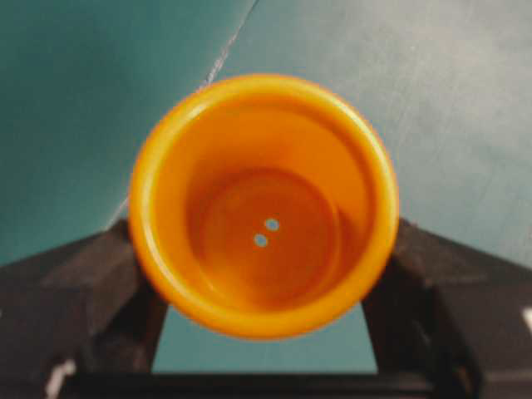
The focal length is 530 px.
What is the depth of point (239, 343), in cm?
32.0
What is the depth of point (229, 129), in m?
0.126
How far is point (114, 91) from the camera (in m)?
0.348
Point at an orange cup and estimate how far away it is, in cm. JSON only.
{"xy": [263, 204], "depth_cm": 15.8}
